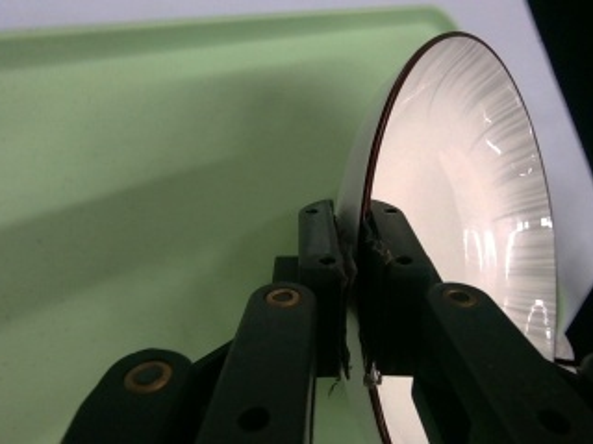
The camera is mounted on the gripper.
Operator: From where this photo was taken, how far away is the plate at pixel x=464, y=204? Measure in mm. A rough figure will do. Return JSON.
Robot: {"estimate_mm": 208}
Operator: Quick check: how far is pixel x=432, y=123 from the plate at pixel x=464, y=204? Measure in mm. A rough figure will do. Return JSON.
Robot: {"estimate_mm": 49}
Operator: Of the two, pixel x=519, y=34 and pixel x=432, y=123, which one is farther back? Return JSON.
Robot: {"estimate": "pixel x=519, y=34"}
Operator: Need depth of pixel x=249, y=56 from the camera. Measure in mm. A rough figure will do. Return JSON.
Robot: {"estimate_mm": 197}
